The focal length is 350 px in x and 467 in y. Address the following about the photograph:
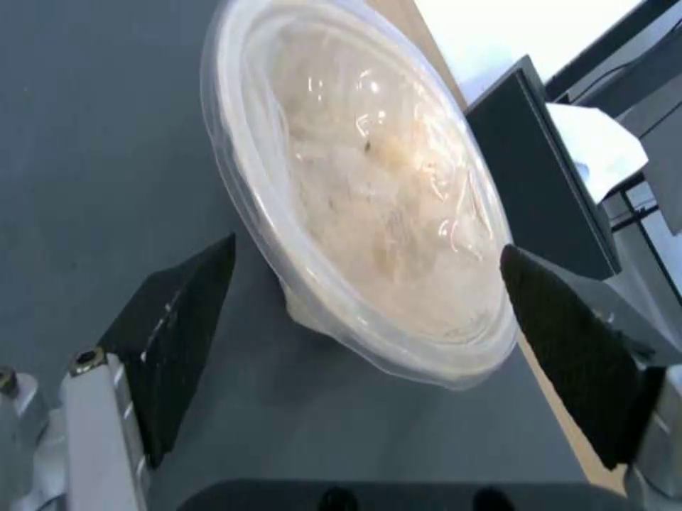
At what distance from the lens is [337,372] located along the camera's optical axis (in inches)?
7.06

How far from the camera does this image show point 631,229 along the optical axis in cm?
221.7

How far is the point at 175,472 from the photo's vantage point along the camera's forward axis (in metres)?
0.118

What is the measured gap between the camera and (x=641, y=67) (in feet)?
1.685

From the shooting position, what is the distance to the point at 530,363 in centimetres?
34.7

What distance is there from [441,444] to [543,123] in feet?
0.880

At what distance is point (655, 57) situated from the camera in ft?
1.647

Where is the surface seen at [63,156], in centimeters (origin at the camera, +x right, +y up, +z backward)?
(-10.2, 2.8, -12.6)

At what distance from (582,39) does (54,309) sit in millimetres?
561

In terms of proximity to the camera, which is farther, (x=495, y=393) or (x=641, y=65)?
(x=641, y=65)

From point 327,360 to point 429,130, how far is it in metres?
0.119

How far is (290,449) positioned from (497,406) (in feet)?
0.649

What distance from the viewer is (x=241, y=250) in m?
0.165

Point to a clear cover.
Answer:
(370,199)

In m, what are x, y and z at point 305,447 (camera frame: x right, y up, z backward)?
(-0.015, -0.064, -0.154)

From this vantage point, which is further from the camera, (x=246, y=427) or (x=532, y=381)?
(x=532, y=381)

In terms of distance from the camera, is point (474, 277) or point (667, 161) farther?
point (667, 161)

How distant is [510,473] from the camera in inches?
10.14
